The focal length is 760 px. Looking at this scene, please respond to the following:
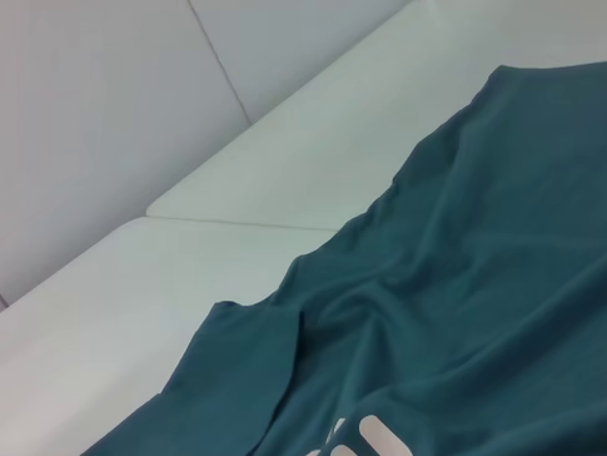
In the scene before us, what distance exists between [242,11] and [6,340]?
517 mm

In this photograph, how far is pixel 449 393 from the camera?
1.279ft

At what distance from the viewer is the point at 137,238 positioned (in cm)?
84.6

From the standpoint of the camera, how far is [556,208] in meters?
0.509

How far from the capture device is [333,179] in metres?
0.735

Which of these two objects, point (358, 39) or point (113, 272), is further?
point (358, 39)

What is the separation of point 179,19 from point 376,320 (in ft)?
2.000

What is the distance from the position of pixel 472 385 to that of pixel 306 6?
795 mm

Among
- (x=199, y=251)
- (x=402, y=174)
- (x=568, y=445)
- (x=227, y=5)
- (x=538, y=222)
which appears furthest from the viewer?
(x=227, y=5)

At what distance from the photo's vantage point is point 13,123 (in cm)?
85.9

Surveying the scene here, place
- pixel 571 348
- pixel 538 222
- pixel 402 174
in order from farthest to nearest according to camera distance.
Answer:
pixel 402 174 > pixel 538 222 > pixel 571 348

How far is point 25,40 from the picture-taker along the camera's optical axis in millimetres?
854

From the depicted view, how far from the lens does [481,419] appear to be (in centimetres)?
37.5

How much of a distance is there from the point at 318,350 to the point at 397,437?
0.130m

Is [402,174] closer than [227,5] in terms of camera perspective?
Yes

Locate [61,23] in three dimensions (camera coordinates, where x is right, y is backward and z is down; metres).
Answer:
(-0.273, -0.875, -0.232)

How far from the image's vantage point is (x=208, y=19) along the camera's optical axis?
0.987m

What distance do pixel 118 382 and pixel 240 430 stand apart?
16.8cm

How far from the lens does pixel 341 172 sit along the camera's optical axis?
745 mm

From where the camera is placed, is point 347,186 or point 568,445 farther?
point 347,186

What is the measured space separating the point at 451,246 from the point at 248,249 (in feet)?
0.747

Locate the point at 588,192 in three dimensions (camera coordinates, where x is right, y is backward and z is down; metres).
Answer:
(0.192, -0.509, -0.024)

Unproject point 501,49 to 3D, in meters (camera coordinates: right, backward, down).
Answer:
(0.217, -0.830, -0.195)
